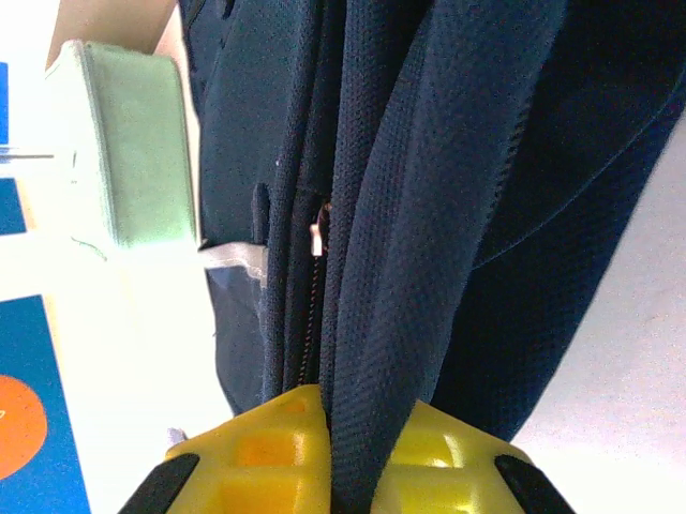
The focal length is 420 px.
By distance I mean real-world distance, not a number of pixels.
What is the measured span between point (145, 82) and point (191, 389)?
40.2 centimetres

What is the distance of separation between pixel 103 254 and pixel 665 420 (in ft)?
1.624

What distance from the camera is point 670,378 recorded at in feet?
0.508

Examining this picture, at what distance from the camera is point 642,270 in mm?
155

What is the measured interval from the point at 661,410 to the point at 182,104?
0.451 metres

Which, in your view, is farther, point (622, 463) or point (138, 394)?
point (138, 394)

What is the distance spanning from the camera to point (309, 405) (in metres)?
0.082

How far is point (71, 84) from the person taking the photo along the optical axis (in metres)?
0.420

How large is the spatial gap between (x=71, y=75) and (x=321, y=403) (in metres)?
0.471

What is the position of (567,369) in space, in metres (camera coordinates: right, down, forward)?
(0.099, 0.050, 0.183)

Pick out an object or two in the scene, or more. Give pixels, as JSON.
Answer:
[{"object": "zipper", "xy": [318, 229]}]

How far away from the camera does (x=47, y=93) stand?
0.519m

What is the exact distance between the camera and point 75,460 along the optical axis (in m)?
0.689

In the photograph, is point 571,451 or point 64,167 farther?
point 64,167

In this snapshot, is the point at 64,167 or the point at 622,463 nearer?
the point at 622,463

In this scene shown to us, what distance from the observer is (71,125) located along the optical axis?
459 mm

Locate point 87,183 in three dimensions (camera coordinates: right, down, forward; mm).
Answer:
(-269, -78, 444)

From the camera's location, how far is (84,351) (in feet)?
2.376
